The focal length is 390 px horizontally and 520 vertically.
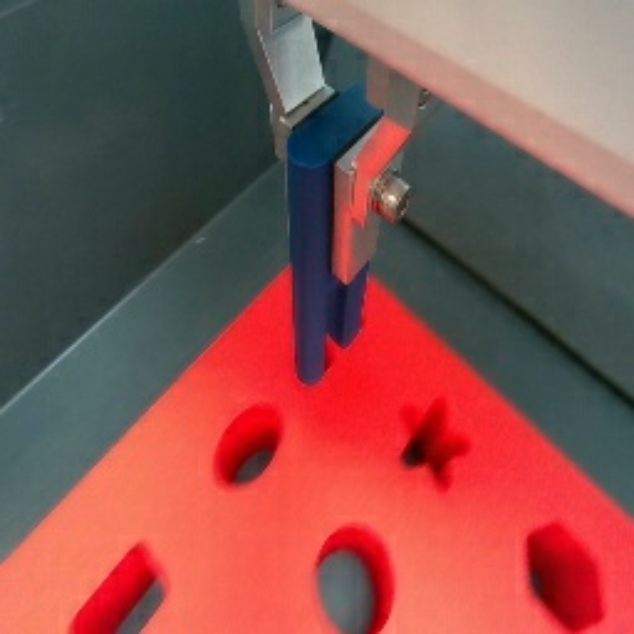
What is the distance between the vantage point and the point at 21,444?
0.787 ft

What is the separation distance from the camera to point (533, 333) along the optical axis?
29.1 centimetres

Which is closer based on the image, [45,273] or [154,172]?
[45,273]

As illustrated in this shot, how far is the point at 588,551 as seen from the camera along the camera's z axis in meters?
0.179

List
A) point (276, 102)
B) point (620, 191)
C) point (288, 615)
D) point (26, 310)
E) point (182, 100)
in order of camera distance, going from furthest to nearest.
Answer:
point (182, 100) > point (26, 310) > point (288, 615) > point (276, 102) > point (620, 191)

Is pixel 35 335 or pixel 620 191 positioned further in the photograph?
pixel 35 335

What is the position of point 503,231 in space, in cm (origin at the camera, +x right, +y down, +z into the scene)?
(14.7, -4.8, 29.1)

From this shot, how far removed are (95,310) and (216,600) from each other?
7.35 inches

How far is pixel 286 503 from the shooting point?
0.183 metres

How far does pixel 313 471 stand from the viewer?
0.623 feet

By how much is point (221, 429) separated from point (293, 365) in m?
0.047

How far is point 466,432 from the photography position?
20.2 centimetres

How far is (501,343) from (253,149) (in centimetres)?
23.5

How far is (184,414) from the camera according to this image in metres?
0.200

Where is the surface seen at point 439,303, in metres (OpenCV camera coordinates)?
(0.101, -0.008, 0.300)

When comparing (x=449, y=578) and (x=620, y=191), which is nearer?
(x=620, y=191)

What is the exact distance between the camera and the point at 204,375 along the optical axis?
8.30 inches

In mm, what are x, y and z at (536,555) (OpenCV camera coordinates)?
(121, 96, 205)

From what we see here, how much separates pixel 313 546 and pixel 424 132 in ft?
0.831

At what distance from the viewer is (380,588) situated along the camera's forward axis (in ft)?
0.644

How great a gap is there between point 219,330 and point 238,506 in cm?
12.0

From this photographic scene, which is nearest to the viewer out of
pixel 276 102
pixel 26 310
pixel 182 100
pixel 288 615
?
pixel 276 102

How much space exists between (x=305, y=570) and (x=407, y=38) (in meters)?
0.160
